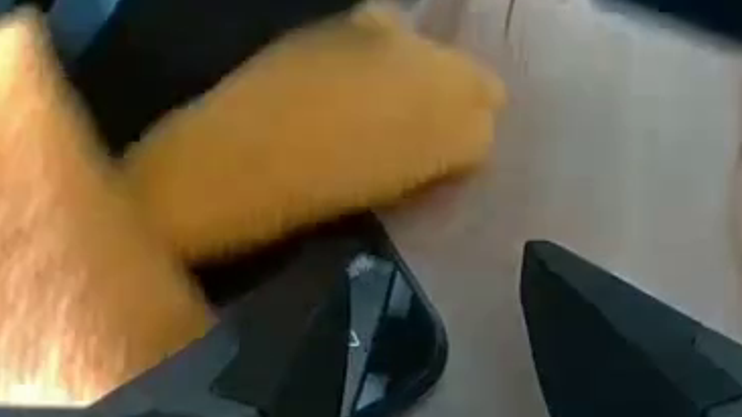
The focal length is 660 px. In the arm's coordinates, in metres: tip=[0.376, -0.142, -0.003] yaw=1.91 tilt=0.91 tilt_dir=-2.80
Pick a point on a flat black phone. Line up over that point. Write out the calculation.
Flat black phone: pixel (378, 343)
Where the gripper would land: (429, 284)
Error right in the image ≈ -0.009 m
Error up in the image ≈ -0.011 m
Image right, in the arm's axes = (cos(yaw), sin(yaw)) = (cos(1.91), sin(1.91)) = (-0.333, 0.943)
Image up, in the arm's axes = (-sin(yaw), cos(yaw)) = (-0.943, -0.333)
Move = error right × image right + error up × image up = -0.009 × (-0.333, 0.943) + (-0.011) × (-0.943, -0.333) = (0.013, -0.005) m
Goal = tip + move = (0.376, -0.142) + (0.013, -0.005) = (0.389, -0.147) m
Length of the move = √(0.013² + (-0.005)²) = 0.014 m
Lined up already (within 0.02 m)? 0.014 < 0.02, so yes
